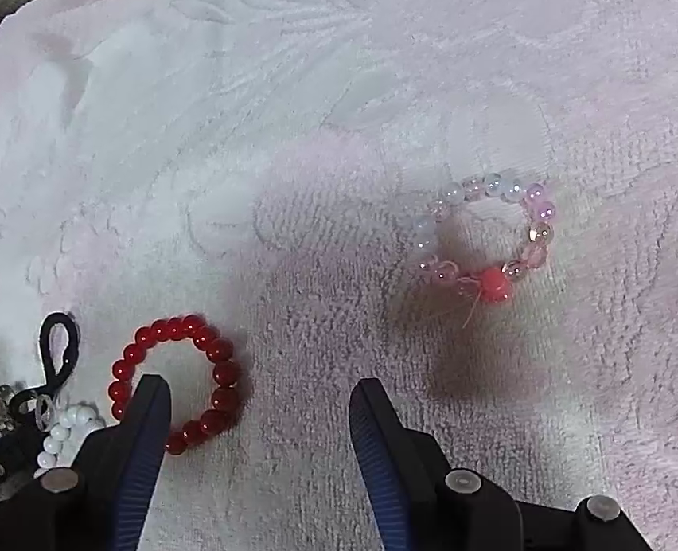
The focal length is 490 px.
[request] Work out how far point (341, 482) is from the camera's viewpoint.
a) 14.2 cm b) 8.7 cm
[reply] a
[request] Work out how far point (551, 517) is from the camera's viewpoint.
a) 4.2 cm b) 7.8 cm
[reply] b
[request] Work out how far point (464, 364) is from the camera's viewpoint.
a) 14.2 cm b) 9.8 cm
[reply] a
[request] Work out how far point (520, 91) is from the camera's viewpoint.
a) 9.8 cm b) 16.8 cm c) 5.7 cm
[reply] b
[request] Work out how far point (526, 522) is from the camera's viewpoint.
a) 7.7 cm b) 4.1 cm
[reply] a
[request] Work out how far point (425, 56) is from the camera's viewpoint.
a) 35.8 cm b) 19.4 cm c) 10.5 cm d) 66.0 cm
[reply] b
